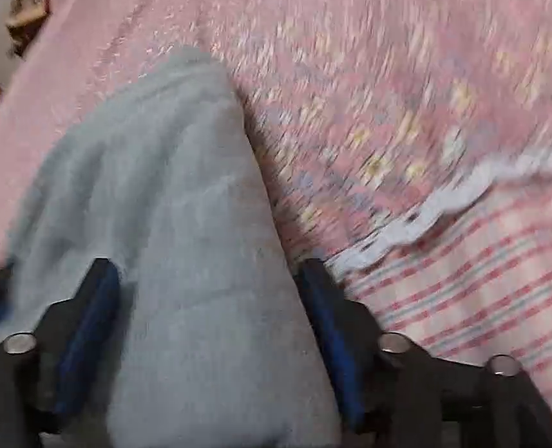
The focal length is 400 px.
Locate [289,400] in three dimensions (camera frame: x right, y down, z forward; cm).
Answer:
(0.4, 4.1, 8.6)

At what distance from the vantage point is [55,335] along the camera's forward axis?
8.3 cm

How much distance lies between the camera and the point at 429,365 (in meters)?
0.077

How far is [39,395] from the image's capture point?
6.7 cm

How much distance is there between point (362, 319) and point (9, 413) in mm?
81

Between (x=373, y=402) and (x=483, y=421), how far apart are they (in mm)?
25

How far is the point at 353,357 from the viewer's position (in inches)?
3.34

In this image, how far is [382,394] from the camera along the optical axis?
76 mm

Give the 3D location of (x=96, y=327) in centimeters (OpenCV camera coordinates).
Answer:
(-4.6, 2.9, 9.6)

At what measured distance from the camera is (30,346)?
75 mm

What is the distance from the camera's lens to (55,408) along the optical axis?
6.5 cm

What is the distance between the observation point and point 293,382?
0.089 meters

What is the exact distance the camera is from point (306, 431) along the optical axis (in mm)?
82

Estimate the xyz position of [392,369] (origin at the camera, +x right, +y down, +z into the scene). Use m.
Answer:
(0.026, 0.031, 0.079)
